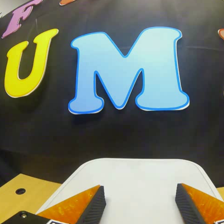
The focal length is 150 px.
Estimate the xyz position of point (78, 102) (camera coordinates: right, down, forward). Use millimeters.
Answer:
(-100, -35, 452)

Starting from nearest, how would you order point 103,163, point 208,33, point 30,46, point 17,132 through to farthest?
point 103,163 → point 208,33 → point 30,46 → point 17,132

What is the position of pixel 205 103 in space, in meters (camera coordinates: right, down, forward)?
(0.269, -0.038, 0.383)

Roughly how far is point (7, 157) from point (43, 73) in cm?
56.9

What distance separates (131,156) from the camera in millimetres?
457

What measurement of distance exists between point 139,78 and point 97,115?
170 mm

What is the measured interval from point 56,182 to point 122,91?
1.814 feet

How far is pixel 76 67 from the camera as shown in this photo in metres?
0.456

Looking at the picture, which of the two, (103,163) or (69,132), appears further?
(69,132)

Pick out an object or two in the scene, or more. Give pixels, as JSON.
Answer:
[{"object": "bin", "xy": [138, 198]}]

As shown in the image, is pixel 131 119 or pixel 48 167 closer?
pixel 131 119

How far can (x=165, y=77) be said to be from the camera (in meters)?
0.373

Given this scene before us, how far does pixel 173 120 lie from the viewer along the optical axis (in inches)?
15.86

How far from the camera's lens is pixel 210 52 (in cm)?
35.0

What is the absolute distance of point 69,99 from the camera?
1.563ft

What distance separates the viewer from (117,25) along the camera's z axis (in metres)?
0.414

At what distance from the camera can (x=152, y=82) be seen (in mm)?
382

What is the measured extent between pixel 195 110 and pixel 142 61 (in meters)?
0.216
